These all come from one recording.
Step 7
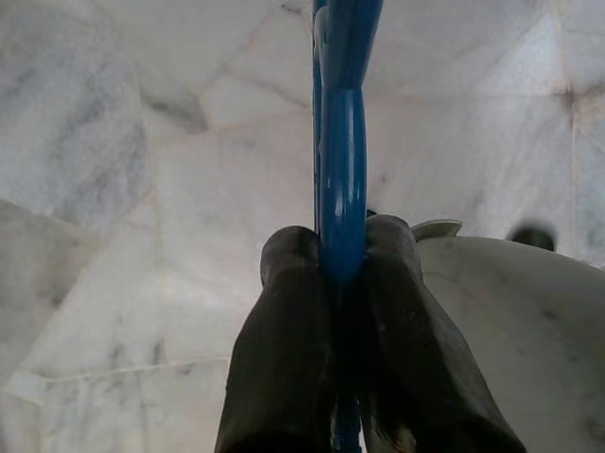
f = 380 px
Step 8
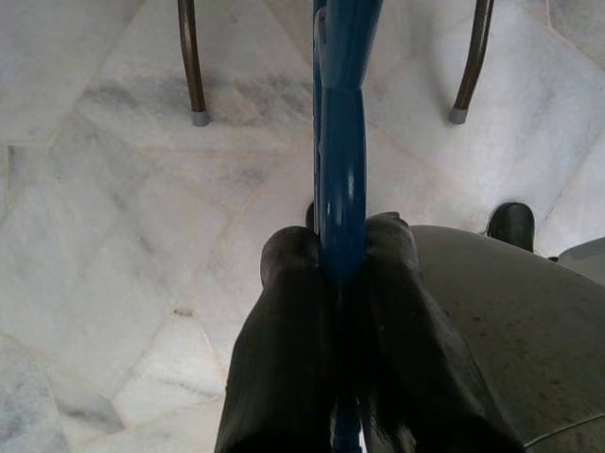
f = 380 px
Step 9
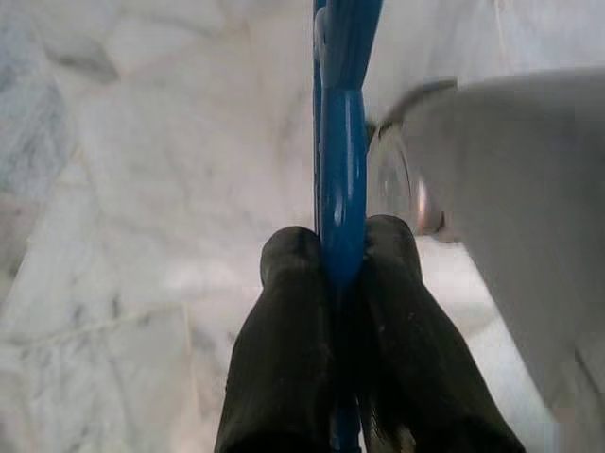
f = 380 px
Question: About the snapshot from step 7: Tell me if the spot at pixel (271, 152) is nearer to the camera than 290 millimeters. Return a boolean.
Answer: False

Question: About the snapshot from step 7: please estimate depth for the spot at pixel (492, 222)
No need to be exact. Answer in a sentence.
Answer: The distance between the lens and the spot at pixel (492, 222) is 612 millimeters.

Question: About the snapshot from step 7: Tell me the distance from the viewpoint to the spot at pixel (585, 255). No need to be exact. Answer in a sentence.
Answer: Relative to the camera, the spot at pixel (585, 255) sits at a depth of 615 millimeters.

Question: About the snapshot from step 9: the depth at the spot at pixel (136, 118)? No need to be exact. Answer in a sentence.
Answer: The distance from the camera to the spot at pixel (136, 118) is 610 millimeters.

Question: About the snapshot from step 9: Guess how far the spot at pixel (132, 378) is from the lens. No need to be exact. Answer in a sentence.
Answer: In camera coordinates, the spot at pixel (132, 378) has a depth of 689 millimeters.

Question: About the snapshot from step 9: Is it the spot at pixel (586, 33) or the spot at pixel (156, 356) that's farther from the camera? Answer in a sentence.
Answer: Ranking the spot at pixel (586, 33) and the spot at pixel (156, 356) by depth, the farther comes out as the spot at pixel (156, 356).

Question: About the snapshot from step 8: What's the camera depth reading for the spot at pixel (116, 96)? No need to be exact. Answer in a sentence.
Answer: Looking through the camera, the spot at pixel (116, 96) is about 581 millimeters away.

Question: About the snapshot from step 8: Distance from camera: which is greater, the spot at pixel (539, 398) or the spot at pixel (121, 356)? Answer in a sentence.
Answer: Between the spot at pixel (539, 398) and the spot at pixel (121, 356), the more distant from the lens is the spot at pixel (121, 356).

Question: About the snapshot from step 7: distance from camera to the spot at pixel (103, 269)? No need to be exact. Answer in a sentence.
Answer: Relative to the camera, the spot at pixel (103, 269) sits at a depth of 640 millimeters.

